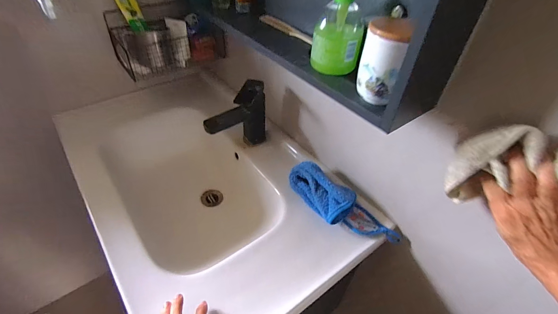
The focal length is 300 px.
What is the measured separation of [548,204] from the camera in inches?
13.36

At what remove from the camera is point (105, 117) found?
2.542 ft

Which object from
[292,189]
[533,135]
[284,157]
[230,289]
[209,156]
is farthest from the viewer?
[209,156]

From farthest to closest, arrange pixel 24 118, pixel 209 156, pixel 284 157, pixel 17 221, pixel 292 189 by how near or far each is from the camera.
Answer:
pixel 17 221 > pixel 24 118 > pixel 209 156 > pixel 284 157 > pixel 292 189

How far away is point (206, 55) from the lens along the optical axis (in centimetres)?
87.8

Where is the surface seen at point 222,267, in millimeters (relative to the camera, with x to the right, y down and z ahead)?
(-98, 191, 514)

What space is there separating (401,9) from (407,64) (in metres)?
0.135

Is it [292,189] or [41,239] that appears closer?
[292,189]

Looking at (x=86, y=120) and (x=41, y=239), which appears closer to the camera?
(x=86, y=120)

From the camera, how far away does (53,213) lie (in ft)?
4.067

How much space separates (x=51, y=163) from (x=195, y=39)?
0.853 meters

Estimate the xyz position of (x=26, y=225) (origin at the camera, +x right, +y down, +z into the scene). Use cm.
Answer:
(-99.7, 26.9, 117.2)

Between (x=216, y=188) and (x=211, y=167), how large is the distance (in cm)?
6.1

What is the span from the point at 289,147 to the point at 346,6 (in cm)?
39.2

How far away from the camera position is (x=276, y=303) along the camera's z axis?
1.603ft

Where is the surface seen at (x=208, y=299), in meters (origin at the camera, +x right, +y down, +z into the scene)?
(-0.115, 0.232, 0.484)

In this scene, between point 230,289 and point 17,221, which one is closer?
point 230,289

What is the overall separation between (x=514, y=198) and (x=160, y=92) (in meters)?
0.846

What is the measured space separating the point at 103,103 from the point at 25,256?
87.3 cm

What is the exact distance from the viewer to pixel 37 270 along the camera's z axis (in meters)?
1.214

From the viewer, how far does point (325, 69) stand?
45.1 centimetres

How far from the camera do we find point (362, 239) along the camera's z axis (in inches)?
22.68

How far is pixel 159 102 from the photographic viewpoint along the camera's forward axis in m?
0.872
